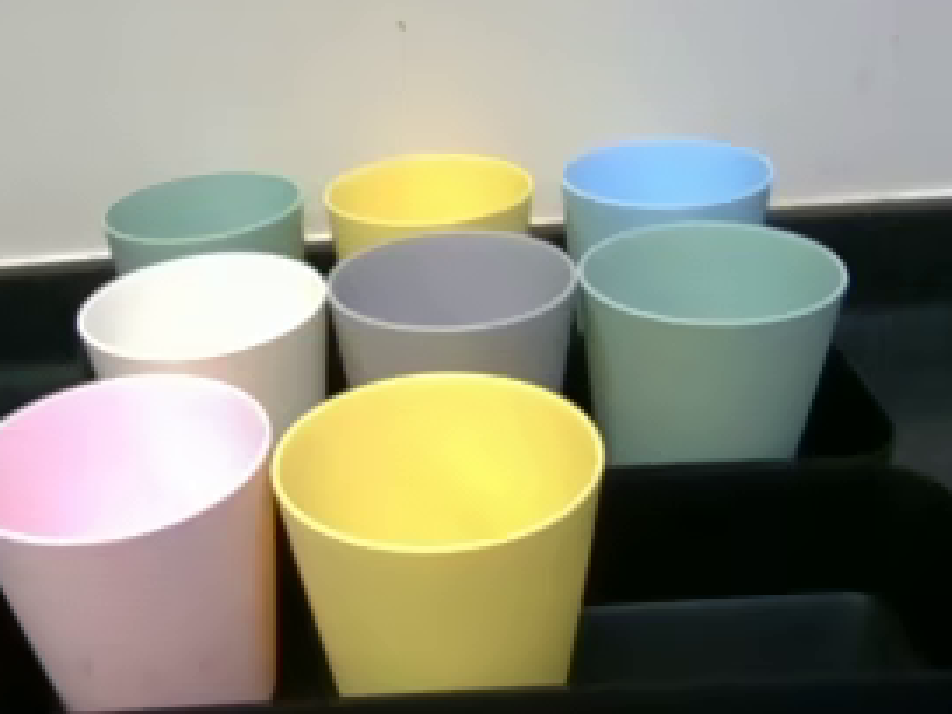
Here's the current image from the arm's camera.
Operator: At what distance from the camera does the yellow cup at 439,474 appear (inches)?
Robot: 13.7 in.
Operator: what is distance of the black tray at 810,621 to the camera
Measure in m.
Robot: 0.369 m.
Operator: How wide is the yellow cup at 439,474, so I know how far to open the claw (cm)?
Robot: 7.6 cm.
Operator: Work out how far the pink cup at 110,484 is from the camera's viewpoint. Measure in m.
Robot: 0.342 m.
